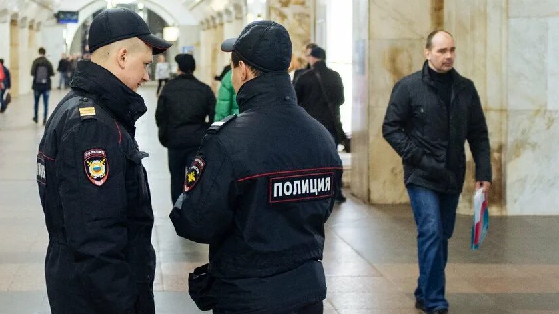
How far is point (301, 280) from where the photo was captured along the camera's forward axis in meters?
3.59

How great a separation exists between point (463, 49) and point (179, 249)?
12.3 feet

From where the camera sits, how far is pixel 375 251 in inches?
361

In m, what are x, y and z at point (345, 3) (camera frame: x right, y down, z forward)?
(1.10, -2.57, 19.95)

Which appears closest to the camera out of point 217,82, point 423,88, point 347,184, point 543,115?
point 423,88

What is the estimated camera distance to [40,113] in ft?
99.5

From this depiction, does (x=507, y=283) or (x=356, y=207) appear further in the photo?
(x=356, y=207)

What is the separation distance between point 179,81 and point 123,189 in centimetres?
661

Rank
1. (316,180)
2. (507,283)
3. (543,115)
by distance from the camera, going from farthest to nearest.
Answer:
(543,115)
(507,283)
(316,180)

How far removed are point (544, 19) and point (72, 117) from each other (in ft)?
28.2

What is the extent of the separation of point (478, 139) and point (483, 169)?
7.6 inches

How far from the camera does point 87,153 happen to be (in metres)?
3.28

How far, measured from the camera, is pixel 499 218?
11.1 meters

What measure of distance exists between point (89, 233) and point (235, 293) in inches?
20.4

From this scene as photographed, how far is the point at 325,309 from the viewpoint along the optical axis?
7.02 metres

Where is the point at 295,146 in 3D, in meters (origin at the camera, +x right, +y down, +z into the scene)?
(0.05, -0.03, 3.60)

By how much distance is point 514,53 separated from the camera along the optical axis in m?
11.3

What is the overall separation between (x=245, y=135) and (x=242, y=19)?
28.8m

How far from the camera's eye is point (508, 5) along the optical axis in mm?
11247

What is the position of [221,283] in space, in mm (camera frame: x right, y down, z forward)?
(-176, 379, 3576)

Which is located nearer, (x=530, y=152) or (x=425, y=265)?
(x=425, y=265)

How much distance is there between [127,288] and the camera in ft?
10.8

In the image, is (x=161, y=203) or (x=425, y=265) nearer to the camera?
(x=425, y=265)
